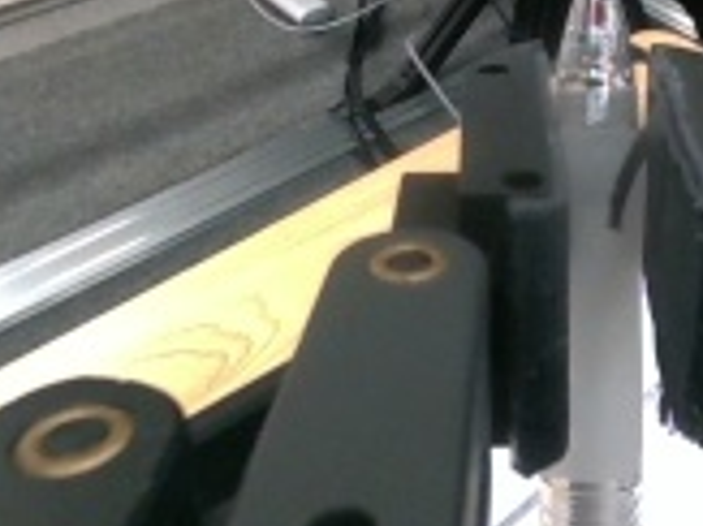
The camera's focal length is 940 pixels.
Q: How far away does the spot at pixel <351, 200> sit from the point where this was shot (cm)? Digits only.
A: 44.5
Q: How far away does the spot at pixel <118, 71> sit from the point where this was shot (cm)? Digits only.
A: 153.6
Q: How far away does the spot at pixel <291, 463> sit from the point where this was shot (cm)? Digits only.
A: 6.2
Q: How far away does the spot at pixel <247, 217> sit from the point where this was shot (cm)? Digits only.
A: 131.9
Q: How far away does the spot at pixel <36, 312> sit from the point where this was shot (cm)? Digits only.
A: 119.5
